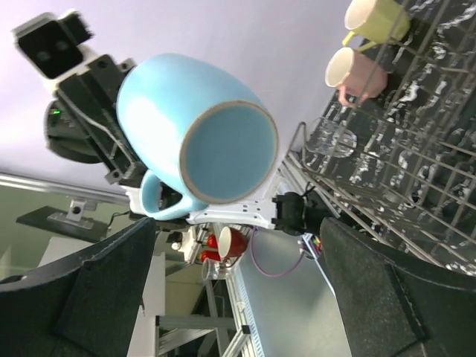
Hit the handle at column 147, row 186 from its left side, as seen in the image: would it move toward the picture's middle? yes
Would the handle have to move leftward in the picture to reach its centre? no
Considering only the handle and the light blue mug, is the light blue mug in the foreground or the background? the foreground
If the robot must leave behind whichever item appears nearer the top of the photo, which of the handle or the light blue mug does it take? the handle
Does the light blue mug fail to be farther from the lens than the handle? yes
